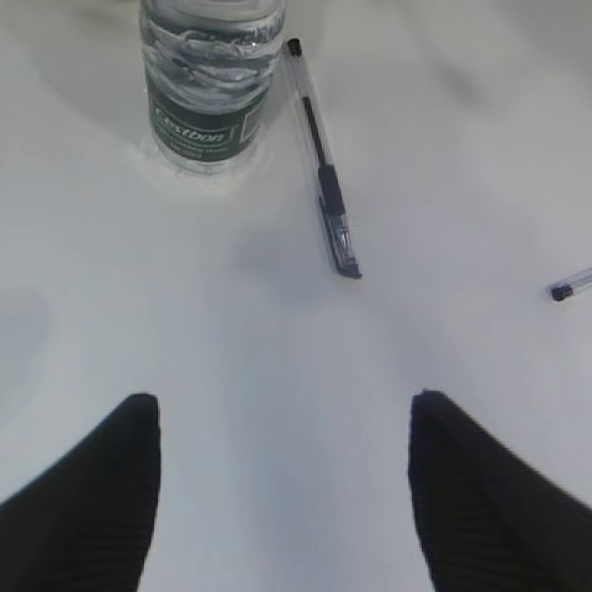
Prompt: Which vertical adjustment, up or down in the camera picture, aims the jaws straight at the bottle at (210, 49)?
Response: up

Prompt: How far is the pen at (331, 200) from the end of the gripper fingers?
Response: 24.2 cm

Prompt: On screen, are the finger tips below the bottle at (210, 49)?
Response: yes

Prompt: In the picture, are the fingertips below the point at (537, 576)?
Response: no

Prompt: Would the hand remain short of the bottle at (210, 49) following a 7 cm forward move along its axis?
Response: yes

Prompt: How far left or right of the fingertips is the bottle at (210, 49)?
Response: 2.9 cm to the left

